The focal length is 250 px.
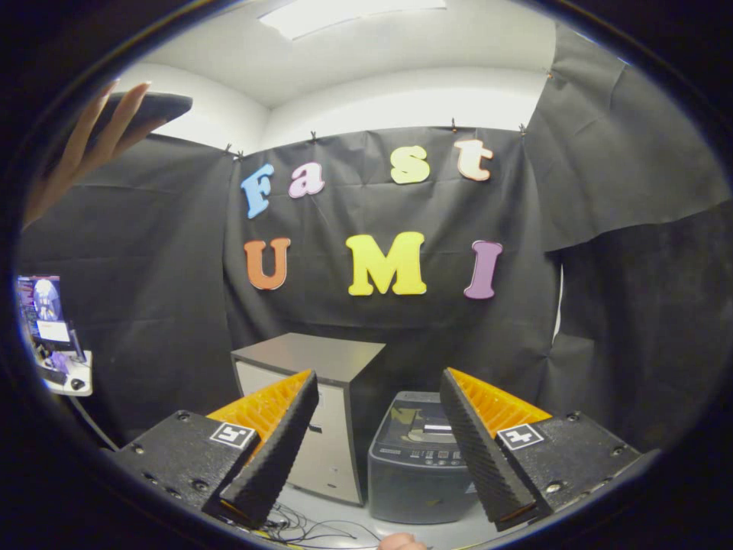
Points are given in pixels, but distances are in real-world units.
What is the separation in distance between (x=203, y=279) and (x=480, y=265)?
4.728ft

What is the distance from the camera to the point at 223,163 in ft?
4.021

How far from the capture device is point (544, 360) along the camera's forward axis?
0.801m

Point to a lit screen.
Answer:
(46, 309)

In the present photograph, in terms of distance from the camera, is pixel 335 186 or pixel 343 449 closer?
pixel 343 449

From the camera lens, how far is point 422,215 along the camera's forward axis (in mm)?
1048

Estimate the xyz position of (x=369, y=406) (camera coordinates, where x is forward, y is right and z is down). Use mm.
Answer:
(599, 3, 421)

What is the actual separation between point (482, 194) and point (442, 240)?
319 millimetres

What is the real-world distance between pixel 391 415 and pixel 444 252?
77.9 centimetres

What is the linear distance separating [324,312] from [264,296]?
1.236 feet

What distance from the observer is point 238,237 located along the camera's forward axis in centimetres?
129.7

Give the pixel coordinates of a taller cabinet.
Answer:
[318, 412]

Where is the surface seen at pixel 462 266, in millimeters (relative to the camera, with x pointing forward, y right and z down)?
(1012, 414, -45)

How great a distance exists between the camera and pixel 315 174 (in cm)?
117.7

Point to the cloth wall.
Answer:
(156, 305)

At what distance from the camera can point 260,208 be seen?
1260 mm

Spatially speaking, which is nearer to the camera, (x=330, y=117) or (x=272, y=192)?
(x=272, y=192)

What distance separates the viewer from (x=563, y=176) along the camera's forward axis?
0.627m

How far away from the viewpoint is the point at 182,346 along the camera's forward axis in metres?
0.997

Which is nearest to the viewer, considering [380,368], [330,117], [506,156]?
[380,368]
